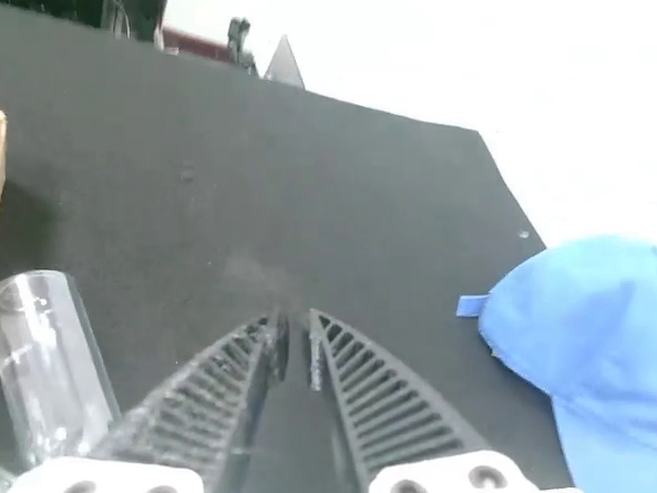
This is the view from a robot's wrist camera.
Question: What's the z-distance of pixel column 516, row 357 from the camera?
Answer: 37.9 cm

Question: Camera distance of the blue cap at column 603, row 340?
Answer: 36.4 cm

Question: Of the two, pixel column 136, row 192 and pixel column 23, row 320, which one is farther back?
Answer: Pixel column 136, row 192

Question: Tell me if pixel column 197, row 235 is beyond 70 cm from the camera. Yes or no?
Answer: No

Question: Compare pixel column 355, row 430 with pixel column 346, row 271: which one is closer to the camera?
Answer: Pixel column 355, row 430

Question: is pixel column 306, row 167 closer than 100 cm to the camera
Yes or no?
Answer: Yes

